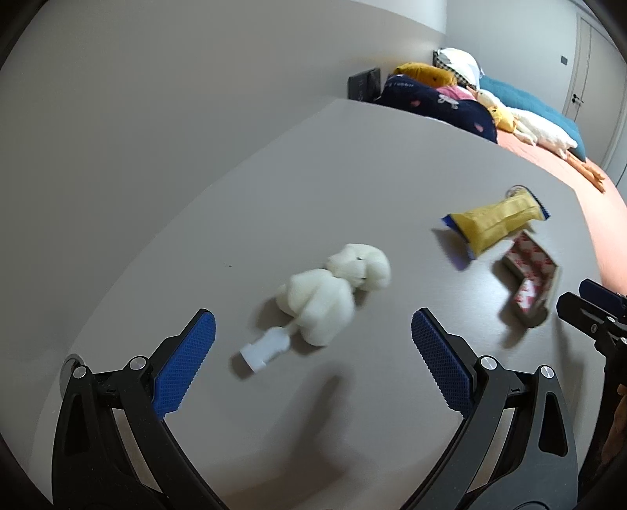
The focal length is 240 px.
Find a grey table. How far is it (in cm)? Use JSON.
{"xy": [196, 235], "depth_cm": 20.7}
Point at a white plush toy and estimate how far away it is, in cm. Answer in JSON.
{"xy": [333, 290], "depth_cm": 13.7}
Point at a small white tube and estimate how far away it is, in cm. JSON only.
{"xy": [263, 351], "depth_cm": 13.1}
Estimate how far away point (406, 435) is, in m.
0.103
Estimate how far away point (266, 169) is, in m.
0.262
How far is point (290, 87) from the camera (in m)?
0.285
